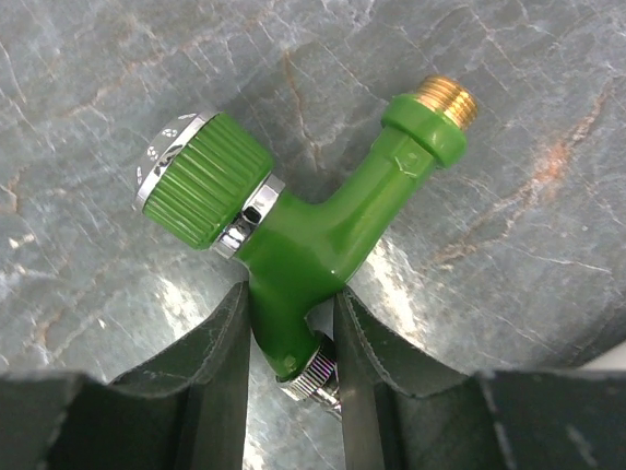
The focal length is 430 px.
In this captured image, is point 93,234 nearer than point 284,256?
No

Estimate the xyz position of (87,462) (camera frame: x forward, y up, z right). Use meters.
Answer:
(0.029, -0.016, -0.016)

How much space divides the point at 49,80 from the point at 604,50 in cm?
19.5

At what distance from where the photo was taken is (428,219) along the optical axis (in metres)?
0.154

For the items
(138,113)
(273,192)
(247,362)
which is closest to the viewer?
(247,362)

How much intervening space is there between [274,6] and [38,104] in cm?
9.0

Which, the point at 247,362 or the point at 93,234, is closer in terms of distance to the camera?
the point at 247,362

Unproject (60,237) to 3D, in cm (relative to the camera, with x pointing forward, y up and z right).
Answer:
(15.0, -0.1, -9.1)

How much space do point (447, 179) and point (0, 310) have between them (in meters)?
0.169

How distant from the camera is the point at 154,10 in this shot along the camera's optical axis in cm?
14.5

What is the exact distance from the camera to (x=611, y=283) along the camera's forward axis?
15.8 centimetres

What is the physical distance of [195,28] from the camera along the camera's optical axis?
0.146 metres

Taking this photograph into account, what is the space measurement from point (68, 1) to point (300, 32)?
0.081 m

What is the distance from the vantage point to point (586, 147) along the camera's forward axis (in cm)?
15.3

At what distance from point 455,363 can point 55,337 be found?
0.486ft

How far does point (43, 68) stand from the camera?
0.145 meters

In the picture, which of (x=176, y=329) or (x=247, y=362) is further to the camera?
(x=176, y=329)

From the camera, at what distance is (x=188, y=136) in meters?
0.116

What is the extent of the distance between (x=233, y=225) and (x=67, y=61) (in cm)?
8.8

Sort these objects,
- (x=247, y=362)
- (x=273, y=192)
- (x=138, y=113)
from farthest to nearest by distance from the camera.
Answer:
1. (x=138, y=113)
2. (x=273, y=192)
3. (x=247, y=362)

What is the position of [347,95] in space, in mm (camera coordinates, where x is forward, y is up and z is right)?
(149, 49, 12)

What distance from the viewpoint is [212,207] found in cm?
11.8

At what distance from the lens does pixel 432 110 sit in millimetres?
125
